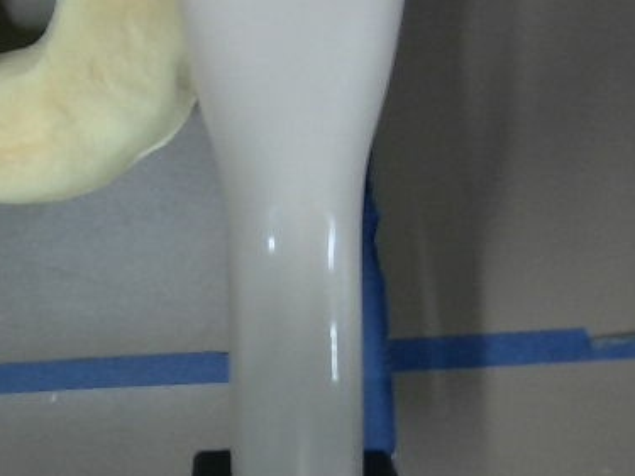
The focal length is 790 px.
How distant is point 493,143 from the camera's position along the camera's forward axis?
190mm

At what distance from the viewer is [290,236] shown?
0.12 m

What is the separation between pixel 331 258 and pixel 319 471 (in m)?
0.04

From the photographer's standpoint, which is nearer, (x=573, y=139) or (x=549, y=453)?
(x=573, y=139)

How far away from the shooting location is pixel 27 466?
8.99 inches

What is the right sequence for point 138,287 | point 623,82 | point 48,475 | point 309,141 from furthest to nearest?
point 48,475 > point 138,287 > point 623,82 > point 309,141

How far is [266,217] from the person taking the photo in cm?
12.4

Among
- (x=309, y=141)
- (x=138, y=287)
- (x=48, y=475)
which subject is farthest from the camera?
(x=48, y=475)

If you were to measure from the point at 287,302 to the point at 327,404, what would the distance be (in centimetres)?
1.8

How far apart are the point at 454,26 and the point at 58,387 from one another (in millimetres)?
142

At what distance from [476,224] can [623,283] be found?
4.0cm

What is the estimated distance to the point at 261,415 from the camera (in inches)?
5.09

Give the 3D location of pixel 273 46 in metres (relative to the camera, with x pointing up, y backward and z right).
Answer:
(0.029, -0.118, -0.007)

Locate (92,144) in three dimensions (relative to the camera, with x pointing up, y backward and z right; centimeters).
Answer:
(1.9, -16.0, -4.7)

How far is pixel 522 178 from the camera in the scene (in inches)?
7.60

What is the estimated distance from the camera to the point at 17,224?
198 millimetres

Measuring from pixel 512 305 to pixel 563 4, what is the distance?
0.07m

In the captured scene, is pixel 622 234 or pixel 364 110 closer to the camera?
pixel 364 110

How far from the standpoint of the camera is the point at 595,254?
20.1 centimetres

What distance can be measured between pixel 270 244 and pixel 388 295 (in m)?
0.09

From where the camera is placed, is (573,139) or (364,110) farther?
(573,139)

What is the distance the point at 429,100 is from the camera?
186mm

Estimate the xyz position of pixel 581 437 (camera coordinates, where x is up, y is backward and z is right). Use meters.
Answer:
(-0.054, -0.221, 0.070)
